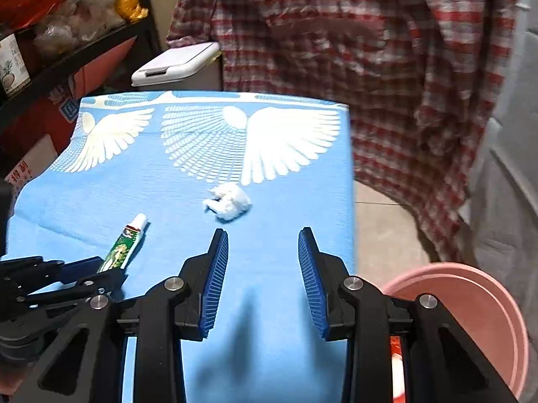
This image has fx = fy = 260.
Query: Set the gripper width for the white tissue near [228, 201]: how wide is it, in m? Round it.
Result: 0.03 meters
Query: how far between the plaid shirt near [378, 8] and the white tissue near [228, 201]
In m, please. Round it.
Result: 0.46 meters
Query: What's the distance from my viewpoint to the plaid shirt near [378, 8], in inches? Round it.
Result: 15 inches
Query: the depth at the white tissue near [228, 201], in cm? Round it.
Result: 23 centimeters
